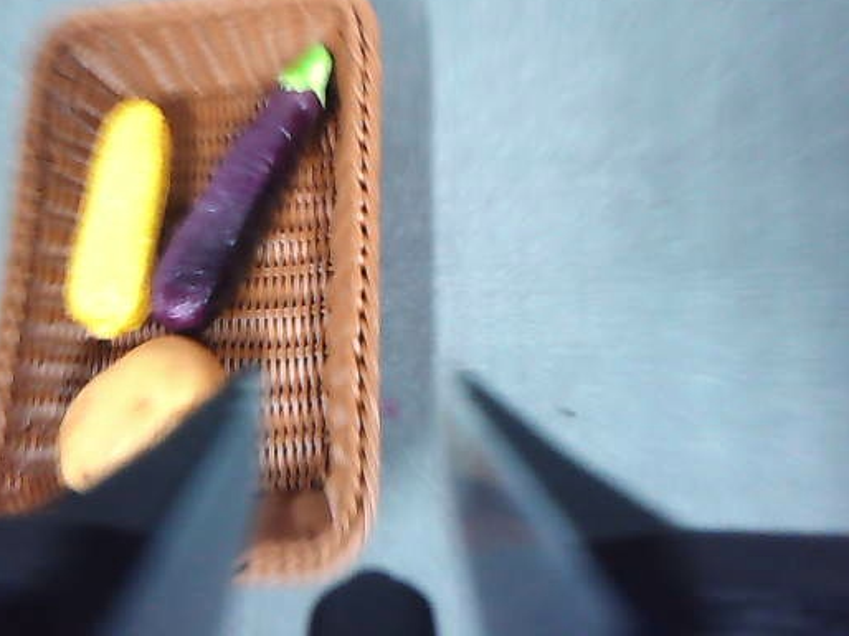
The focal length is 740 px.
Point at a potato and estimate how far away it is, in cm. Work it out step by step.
Pixel: (128, 408)
Edges: (58, 457), (209, 350)
Size in pixels = sqrt((209 - 58)^2 + (457 - 350)^2) = 185 px
True size: about 8.3 cm
Distance from the camera = focal length * true size / size in pixels = 740 * 8.3 / 185 = 33.2 cm
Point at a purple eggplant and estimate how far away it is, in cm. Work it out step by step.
Pixel: (212, 243)
Edges: (167, 326), (319, 44)
Size in pixels = sqrt((319 - 167)^2 + (326 - 44)^2) = 320 px
True size: about 16.8 cm
Distance from the camera = focal length * true size / size in pixels = 740 * 16.8 / 320 = 38.9 cm
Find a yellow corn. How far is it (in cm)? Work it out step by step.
Pixel: (124, 199)
Edges: (101, 337), (136, 99)
Size in pixels = sqrt((136 - 101)^2 + (337 - 99)^2) = 241 px
True size: about 13.1 cm
Distance from the camera = focal length * true size / size in pixels = 740 * 13.1 / 241 = 40.2 cm
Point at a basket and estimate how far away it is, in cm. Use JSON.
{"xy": [205, 53], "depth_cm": 41.6}
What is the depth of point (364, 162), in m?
0.357
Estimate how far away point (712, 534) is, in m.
0.058
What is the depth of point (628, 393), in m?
0.364
